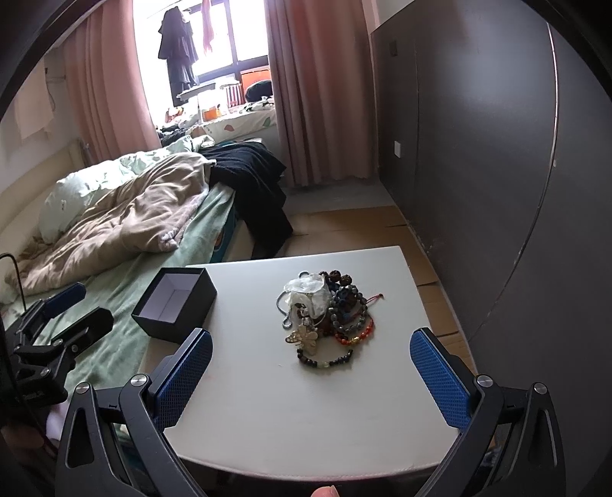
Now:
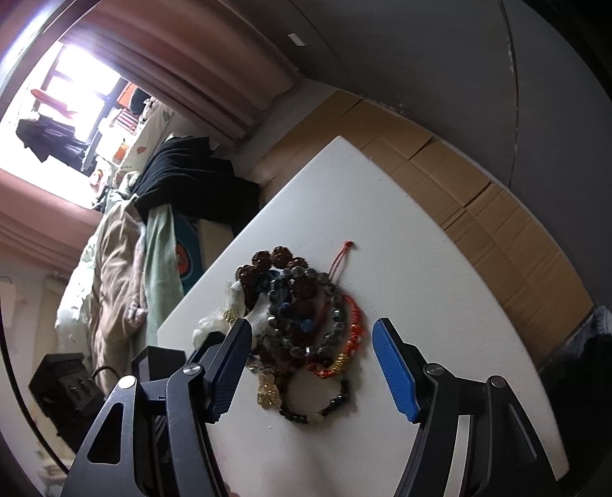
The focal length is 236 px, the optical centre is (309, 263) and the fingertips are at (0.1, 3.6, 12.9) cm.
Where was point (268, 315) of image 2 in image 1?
[331, 300]
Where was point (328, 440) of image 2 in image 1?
[325, 381]
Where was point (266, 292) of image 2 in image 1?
[331, 290]
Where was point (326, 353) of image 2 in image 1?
[347, 333]
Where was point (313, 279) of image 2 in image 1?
[358, 298]
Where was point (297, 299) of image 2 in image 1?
[347, 302]
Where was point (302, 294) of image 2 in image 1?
[350, 302]
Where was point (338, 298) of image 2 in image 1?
[366, 313]
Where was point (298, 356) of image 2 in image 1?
[336, 326]
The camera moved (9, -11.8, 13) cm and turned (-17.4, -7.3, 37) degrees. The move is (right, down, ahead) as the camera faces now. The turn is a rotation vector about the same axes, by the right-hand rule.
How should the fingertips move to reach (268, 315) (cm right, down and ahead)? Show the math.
In image 1: (331, 300)
Lens distortion: small
With the camera's turn undone = (331, 300) rotated by (17.4, 7.3, -37) degrees = (356, 201)
Parallax in y = 201 - 315 = -114 px
Pixels from centre = 201 - 263 = -62 px
Depth = (focal length * move down - pixels from centre * move ahead) / parallax = (236 * (-11.8) - (-62) * 13) / (-114) = (-2784.8 - (-806)) / (-114) = -1978.8 / (-114) = 17.4 cm
Right of the camera ~ -3.1 cm
Down from the camera ~ 4.0 cm
Offset = (right, down, depth) - fingertips = (-3.1, 4.0, 17.4) - (0.1, 3.6, 12.9) = (-3.2, 0.4, 4.5) cm
Between the fingers? no
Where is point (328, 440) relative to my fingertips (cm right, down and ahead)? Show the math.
In image 1: (325, 381)
Lens distortion: too large to triangulate
Depth by eye ~ 14.1 cm
Right of the camera ~ 1.4 cm
Down from the camera ~ 13.4 cm
Offset = (right, down, depth) - fingertips = (1.4, 13.4, 14.1) - (0.1, 3.6, 12.9) = (1.3, 9.8, 1.2) cm
Between the fingers? no
